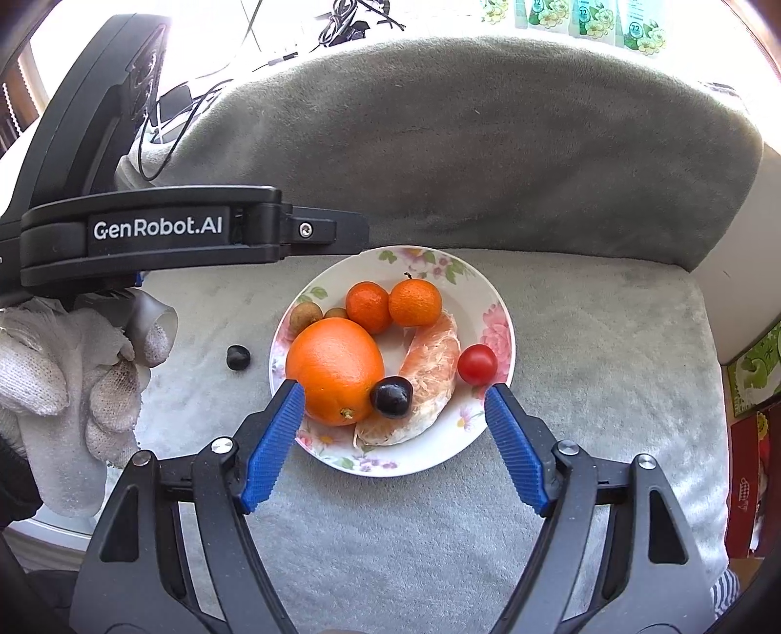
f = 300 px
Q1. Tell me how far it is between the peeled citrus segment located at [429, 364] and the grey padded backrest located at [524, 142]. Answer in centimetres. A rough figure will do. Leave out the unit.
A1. 17

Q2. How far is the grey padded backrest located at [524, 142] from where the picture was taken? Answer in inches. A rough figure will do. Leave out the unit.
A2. 7

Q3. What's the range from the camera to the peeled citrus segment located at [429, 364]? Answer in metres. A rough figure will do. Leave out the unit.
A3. 0.19

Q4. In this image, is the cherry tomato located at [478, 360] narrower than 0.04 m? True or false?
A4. True.

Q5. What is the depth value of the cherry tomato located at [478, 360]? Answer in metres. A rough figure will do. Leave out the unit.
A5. 0.18

